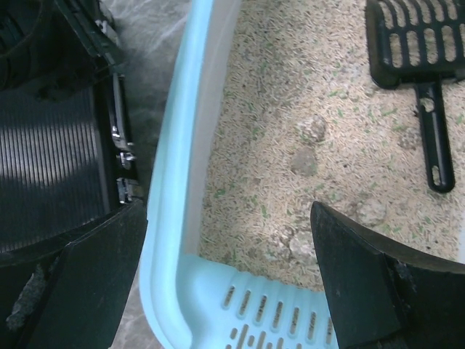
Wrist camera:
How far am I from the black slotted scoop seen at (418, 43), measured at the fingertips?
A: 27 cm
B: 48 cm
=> A
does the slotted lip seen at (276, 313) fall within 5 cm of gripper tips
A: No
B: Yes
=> A
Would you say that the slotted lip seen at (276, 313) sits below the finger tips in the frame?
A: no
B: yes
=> B
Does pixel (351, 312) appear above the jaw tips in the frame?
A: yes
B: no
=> B
